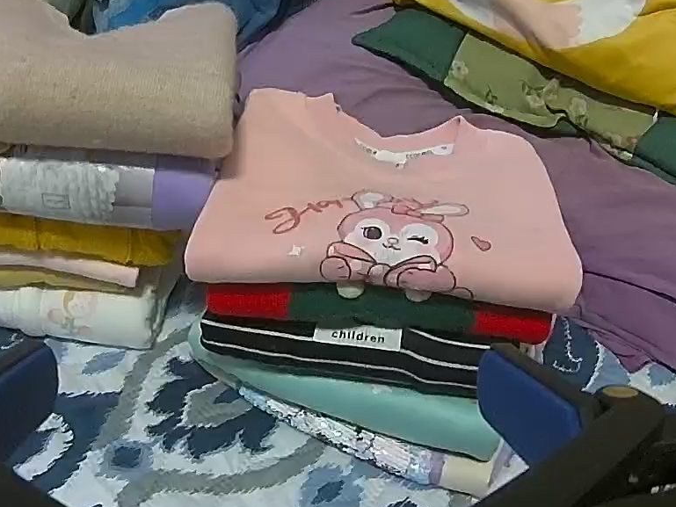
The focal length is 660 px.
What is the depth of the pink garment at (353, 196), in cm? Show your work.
Actual span ≈ 19.7 cm
Endpoints: (217, 183), (560, 217)
Span in pixels = √((560 - 217)² + (217 - 183)²) = 345 px
Distance = focal length · actual span / span in pixels = 660 · 19.7 / 345 = 37.7 cm
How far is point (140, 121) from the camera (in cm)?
34.3
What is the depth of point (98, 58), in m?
0.35
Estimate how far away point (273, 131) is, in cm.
42.0
